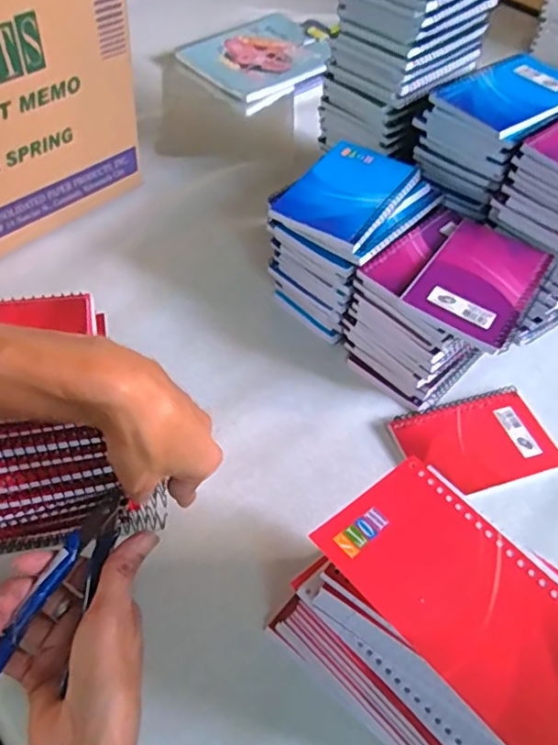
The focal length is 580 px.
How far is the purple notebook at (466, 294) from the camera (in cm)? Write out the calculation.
Edge pixels: (506, 234), (450, 332)
Actual size ≈ 9.1 cm
Size in pixels = √((506 - 450)² + (332 - 234)²) = 113 px
Depth = focal length × actual size / size in pixels = 580 × 9.1 / 113 = 46.7 cm
